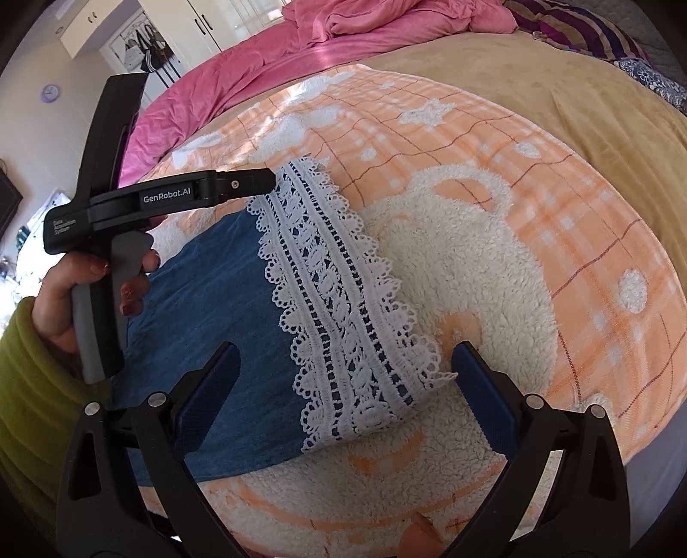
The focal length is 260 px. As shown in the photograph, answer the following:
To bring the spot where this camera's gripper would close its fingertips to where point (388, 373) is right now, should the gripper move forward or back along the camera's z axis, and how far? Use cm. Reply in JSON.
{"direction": "back", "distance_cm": 4.0}

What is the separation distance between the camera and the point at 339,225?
0.155 m

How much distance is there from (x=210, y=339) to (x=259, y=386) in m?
0.061

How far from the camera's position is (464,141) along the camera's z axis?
0.193 m

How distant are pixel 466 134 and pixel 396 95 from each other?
0.482 feet

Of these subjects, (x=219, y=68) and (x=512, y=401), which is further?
(x=219, y=68)

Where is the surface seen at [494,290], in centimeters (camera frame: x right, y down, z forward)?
(7.8, 0.9, 11.9)

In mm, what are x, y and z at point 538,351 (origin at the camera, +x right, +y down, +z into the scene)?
(91, 36, 95)

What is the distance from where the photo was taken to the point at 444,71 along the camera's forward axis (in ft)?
0.976

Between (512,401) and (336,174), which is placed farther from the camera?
(336,174)

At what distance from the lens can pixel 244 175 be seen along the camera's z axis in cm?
15.4

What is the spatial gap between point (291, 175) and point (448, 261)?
132mm

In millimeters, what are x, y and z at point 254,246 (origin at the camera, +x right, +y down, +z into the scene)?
(-65, -20, 187)

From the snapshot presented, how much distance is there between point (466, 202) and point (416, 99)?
0.191 meters

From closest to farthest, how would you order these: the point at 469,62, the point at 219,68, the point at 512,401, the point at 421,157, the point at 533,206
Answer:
the point at 512,401 < the point at 533,206 < the point at 421,157 < the point at 469,62 < the point at 219,68

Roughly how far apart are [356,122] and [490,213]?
0.182 m

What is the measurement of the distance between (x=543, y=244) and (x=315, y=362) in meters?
0.143

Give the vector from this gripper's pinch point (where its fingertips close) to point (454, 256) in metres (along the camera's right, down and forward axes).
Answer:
(0.061, -0.046, 0.009)

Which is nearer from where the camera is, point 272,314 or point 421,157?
point 272,314

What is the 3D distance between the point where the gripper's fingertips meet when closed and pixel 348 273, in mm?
37

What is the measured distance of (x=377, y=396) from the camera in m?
0.088

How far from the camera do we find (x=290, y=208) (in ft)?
0.593

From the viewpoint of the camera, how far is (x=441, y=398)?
0.101m

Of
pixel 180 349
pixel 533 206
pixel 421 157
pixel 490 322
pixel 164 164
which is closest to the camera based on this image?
pixel 490 322

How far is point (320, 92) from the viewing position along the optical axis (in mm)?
378

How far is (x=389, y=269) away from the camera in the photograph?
0.128 m

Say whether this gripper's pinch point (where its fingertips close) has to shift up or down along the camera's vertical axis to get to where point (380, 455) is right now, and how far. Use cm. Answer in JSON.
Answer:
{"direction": "down", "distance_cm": 4.6}
